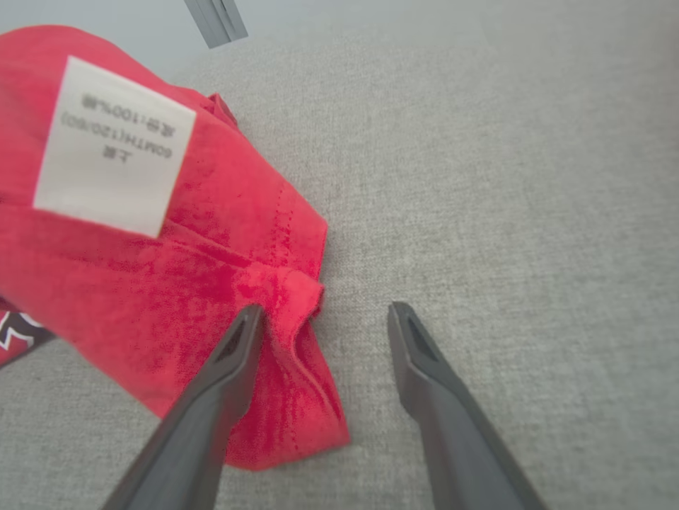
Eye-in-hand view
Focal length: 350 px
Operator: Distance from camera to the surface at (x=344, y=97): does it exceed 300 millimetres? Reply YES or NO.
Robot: NO
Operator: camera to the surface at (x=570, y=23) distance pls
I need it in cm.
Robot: It's roughly 18 centimetres from the lens.
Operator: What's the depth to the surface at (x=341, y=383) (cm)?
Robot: Depth: 10 centimetres.
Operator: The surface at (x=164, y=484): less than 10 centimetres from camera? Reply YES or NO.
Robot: YES
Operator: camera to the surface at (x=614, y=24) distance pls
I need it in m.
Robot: I'd estimate 0.17 metres.
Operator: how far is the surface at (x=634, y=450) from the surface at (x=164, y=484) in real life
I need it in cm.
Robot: Roughly 9 centimetres.
